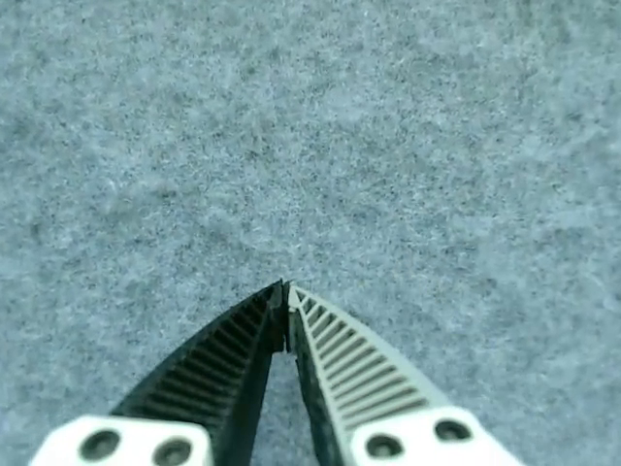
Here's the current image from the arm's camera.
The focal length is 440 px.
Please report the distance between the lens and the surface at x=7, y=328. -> about 0.133 m
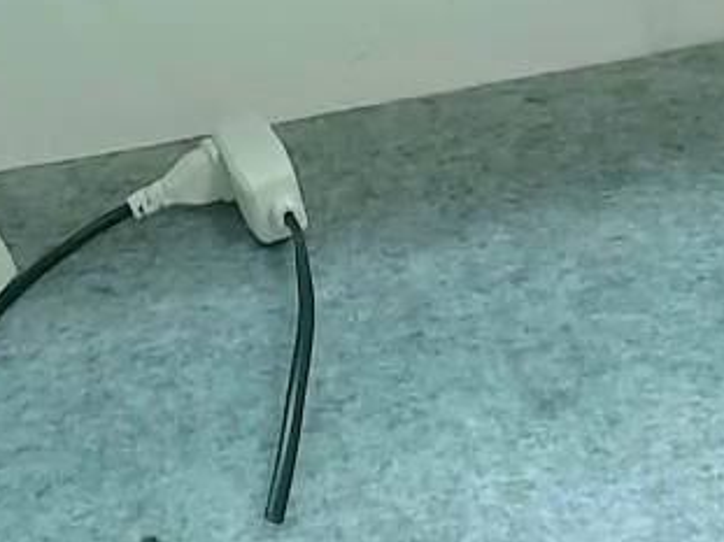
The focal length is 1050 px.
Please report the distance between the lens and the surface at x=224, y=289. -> about 0.353 m
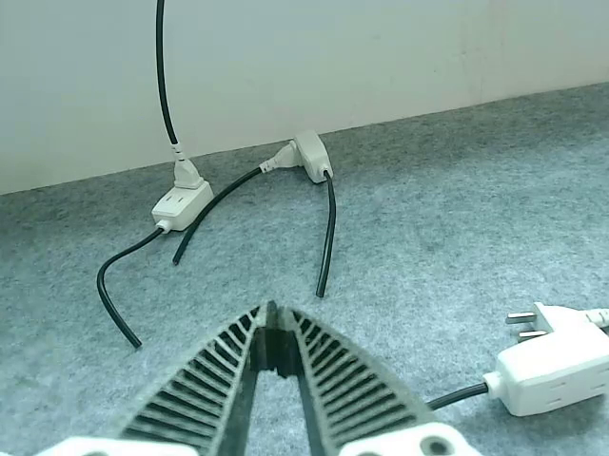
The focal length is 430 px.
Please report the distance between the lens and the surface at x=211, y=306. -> about 0.277 m
